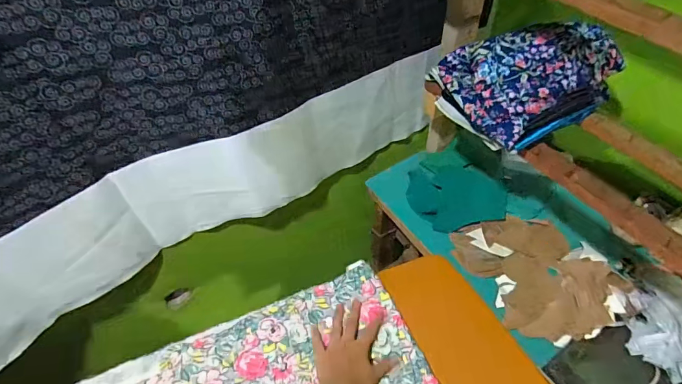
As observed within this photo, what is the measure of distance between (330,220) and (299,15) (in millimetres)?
663

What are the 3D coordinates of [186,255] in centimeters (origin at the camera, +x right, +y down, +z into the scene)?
(-37.9, 15.6, 96.9)

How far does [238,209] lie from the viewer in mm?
872

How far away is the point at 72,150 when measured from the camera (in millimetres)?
590

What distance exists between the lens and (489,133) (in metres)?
0.620

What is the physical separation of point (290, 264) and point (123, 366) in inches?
23.56

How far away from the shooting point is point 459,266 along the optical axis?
31.24 inches

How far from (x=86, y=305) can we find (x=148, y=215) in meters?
0.226

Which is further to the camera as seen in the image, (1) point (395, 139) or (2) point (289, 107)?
(1) point (395, 139)

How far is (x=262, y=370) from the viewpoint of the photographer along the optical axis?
0.574 m

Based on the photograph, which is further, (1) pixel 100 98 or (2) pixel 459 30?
(2) pixel 459 30

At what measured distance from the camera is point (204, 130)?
67.1cm

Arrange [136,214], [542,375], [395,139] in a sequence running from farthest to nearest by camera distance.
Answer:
[395,139] > [136,214] > [542,375]

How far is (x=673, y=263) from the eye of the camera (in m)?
0.517

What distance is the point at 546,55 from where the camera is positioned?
62.1 cm

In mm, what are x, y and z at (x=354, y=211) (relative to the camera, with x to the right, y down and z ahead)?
(42, 57, 1183)

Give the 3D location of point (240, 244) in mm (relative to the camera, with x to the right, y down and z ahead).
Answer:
(-273, 141, 1072)

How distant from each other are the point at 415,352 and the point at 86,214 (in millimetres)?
589

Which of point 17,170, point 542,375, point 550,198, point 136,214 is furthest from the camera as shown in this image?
point 550,198

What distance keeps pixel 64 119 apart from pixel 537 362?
82.6cm

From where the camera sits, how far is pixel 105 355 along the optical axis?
0.854 meters

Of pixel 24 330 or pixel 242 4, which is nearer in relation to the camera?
pixel 242 4

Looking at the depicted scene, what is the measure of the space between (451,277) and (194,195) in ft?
1.788
